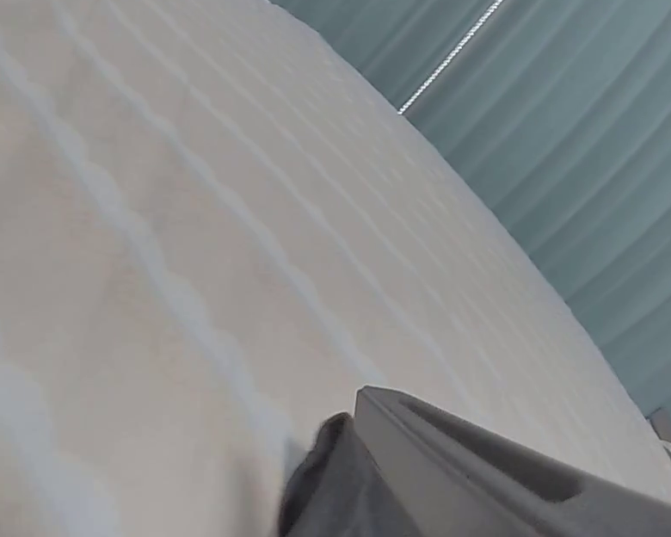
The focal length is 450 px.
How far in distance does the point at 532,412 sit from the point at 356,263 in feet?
0.746

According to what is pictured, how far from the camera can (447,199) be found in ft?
2.374

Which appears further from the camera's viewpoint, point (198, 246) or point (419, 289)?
point (419, 289)

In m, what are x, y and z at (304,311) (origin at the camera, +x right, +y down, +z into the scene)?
(-0.014, 0.021, 0.220)

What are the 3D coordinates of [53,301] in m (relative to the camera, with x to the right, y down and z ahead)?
(-0.081, 0.013, 0.115)

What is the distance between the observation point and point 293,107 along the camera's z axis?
440 mm

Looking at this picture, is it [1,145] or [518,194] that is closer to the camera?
[1,145]

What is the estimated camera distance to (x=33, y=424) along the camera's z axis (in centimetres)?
9.3

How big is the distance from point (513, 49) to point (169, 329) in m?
1.437

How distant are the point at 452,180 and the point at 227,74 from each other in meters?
0.669

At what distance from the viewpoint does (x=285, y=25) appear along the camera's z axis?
827mm

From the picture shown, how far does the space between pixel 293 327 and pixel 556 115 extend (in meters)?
1.375

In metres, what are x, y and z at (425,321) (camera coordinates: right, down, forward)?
(0.063, 0.037, 0.330)

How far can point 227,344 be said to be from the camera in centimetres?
16.6

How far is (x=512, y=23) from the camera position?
125.4cm

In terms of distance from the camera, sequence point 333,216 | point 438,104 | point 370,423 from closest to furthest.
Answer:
point 370,423
point 333,216
point 438,104

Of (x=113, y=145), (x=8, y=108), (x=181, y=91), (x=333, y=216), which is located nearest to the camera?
(x=8, y=108)

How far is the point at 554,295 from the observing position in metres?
0.999

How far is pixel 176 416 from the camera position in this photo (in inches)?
5.13

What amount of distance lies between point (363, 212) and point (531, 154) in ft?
3.850

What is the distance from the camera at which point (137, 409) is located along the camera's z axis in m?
0.121

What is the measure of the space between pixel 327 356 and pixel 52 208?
0.136m

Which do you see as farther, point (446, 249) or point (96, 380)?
point (446, 249)
